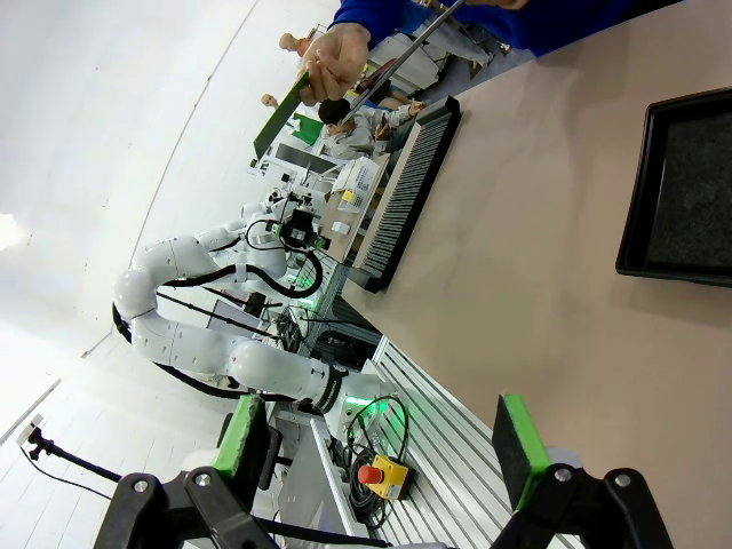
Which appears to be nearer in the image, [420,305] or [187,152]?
[420,305]

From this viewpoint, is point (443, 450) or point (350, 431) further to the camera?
point (350, 431)

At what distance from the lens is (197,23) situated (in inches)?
166.97

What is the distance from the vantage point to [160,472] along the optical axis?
295.1cm

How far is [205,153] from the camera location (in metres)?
4.658

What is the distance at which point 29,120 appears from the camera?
3.793 m

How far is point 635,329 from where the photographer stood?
0.314m

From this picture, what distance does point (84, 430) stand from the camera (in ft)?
9.334

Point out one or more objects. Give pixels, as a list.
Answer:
- PCB (280, 113)

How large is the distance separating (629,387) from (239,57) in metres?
5.465

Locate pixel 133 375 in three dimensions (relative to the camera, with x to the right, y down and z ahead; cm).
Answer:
(-270.6, 106.7, 414.0)

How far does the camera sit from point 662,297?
295mm

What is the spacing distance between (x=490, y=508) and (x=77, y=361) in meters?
4.625

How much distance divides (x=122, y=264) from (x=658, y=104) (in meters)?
5.499

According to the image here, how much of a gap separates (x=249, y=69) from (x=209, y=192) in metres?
1.662

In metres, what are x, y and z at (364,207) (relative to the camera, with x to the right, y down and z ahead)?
(-0.018, -0.382, 2.058)

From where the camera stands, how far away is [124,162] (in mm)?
4372

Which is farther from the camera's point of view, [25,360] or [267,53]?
[267,53]
